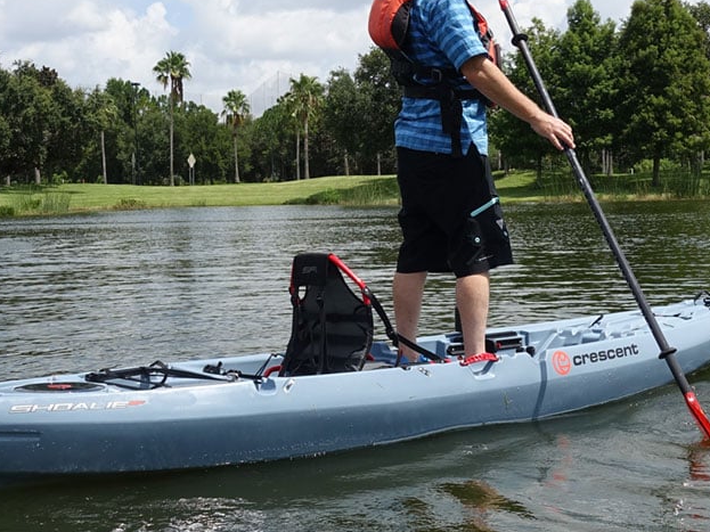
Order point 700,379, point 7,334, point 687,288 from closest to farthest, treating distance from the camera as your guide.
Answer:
1. point 700,379
2. point 7,334
3. point 687,288

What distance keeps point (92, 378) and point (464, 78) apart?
112 inches

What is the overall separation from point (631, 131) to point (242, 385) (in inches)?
2038

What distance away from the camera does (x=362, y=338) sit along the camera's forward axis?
20.5ft

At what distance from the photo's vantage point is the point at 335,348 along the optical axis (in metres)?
6.25

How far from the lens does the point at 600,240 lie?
2257cm

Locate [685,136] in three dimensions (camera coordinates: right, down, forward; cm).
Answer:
(1790, -708, 5386)

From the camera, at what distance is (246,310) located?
12205 mm

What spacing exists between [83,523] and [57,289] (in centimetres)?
1106

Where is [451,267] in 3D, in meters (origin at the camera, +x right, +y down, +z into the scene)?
(0.59, 0.00, 6.13)

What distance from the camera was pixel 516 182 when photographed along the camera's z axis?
67.3 metres

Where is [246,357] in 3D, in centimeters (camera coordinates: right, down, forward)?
(-72, 60, 659)

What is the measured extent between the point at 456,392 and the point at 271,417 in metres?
1.23

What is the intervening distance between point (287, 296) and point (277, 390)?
7.70 m

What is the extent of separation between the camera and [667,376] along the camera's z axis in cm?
743

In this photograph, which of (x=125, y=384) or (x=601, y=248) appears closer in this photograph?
(x=125, y=384)

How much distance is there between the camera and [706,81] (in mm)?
55590

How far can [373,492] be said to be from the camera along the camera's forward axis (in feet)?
17.2

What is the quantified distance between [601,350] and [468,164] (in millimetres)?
1836

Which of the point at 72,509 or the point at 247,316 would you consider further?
the point at 247,316

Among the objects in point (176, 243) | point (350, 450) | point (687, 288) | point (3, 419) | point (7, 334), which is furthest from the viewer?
point (176, 243)

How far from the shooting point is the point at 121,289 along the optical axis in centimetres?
1517
